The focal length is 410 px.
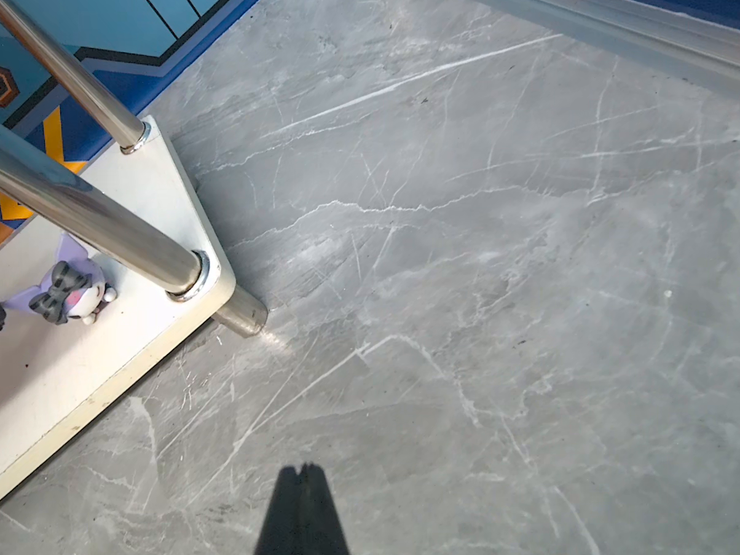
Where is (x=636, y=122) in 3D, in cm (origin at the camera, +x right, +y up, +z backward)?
(14.0, 7.9, -24.7)

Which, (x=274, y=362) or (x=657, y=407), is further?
(x=274, y=362)

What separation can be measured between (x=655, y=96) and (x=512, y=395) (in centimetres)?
17.3

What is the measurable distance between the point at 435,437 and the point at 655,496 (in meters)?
0.083

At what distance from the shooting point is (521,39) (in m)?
0.300

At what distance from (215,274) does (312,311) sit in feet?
0.233

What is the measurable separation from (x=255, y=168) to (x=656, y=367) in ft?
0.938

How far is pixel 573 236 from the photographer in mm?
234

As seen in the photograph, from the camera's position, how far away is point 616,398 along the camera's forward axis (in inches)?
7.87

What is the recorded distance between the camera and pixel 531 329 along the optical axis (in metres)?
0.221

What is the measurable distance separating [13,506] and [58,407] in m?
0.144

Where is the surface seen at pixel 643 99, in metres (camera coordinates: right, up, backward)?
(0.147, 0.092, -0.252)

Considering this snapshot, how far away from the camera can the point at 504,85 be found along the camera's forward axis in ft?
0.945

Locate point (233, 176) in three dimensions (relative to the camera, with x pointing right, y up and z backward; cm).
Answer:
(-12.2, 8.4, -34.6)

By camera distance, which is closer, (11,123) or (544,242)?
(544,242)

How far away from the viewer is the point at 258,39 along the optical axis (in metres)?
0.425

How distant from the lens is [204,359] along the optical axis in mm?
276

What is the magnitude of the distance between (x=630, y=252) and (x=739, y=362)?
55mm

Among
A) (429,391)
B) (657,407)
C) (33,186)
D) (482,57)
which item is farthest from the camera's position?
(482,57)

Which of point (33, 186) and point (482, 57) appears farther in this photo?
point (482, 57)

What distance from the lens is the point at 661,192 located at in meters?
0.229

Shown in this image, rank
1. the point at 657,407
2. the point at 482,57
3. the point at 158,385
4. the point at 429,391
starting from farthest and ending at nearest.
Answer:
1. the point at 482,57
2. the point at 158,385
3. the point at 429,391
4. the point at 657,407

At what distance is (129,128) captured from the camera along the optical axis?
0.288 metres
